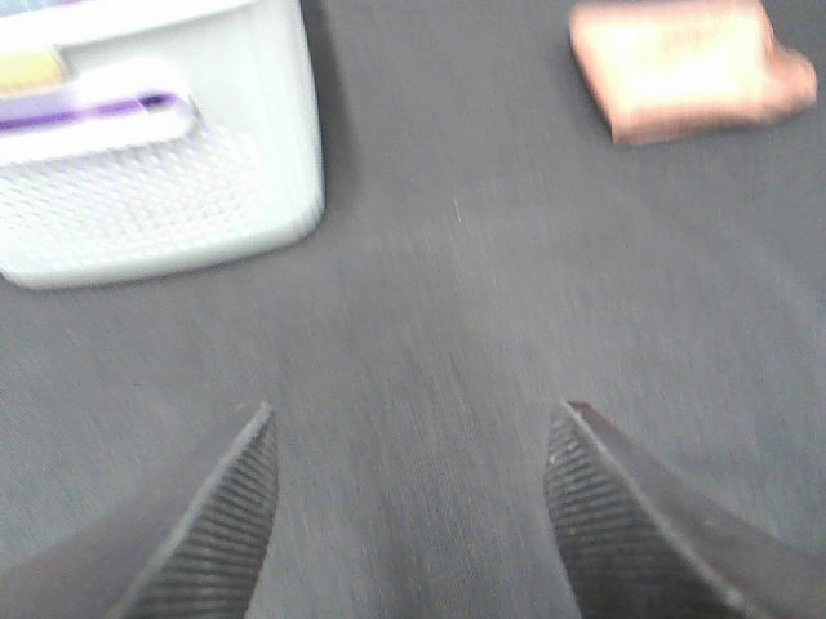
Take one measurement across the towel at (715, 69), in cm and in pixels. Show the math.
Physical span ≈ 19.0 cm
Opposite edges: (583, 74), (813, 67)
Apparent span = √((813 - 583)² + (74 - 67)²) = 230 px
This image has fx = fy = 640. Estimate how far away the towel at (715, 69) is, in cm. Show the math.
Distance = focal length · physical span / apparent span = 640 · 19.0 / 230 = 52.9 cm
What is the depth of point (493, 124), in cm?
53.6
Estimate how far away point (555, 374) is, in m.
0.396
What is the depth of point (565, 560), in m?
0.112
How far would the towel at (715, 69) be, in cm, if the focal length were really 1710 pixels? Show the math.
Distance = focal length · physical span / apparent span = 1710 · 19.0 / 230 = 141.3 cm
